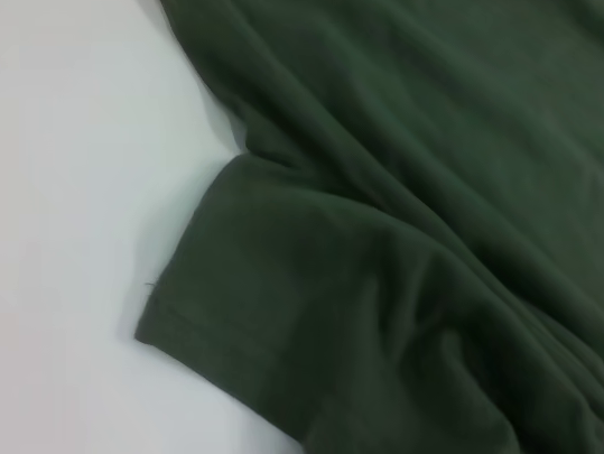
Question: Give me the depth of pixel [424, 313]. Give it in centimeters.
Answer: 24.6 centimeters

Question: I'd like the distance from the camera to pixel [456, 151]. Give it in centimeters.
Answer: 28.2 centimeters

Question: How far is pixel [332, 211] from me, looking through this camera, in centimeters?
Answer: 25.0 centimeters

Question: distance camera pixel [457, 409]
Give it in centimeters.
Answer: 23.0 centimeters

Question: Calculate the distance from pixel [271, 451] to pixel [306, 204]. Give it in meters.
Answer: 0.087 meters

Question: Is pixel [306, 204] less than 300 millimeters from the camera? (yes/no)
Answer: Yes

